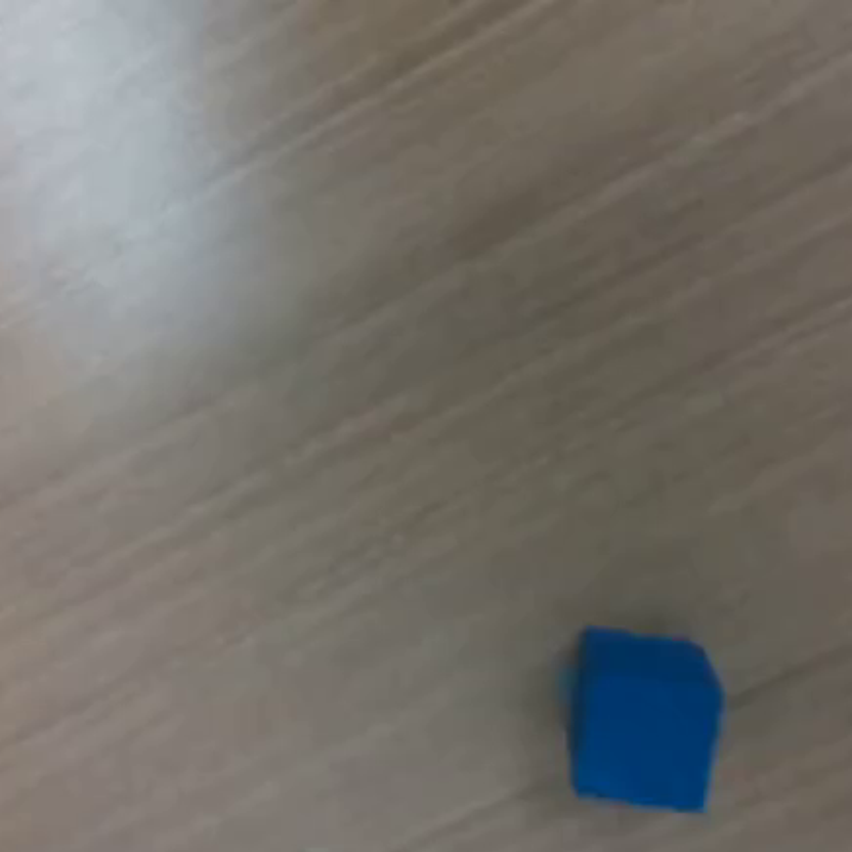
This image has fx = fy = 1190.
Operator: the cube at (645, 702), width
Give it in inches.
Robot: Close to 1.1in.
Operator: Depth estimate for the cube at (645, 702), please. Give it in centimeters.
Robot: It's roughly 22.3cm from the lens.
